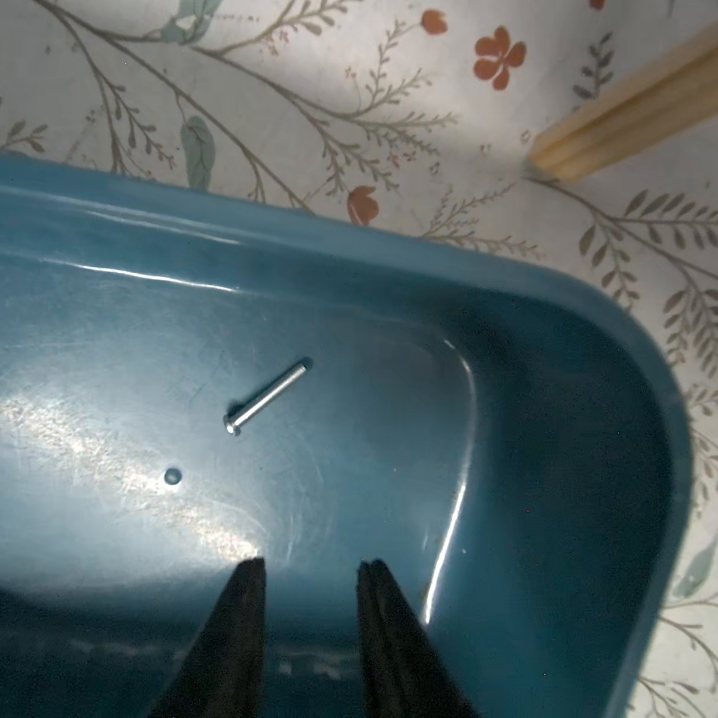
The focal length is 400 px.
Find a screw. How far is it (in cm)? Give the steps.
Pixel: (244, 412)
Opposite edges: (226, 430), (303, 359)
Apparent span = sqrt((303 - 226)^2 + (430 - 359)^2) = 105 px
True span: about 3.6 cm
Distance from the camera = focal length * true span / apparent span = 400 * 3.6 / 105 = 13.7 cm
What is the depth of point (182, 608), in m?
0.154
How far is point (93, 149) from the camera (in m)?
0.125
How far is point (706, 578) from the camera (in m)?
0.176
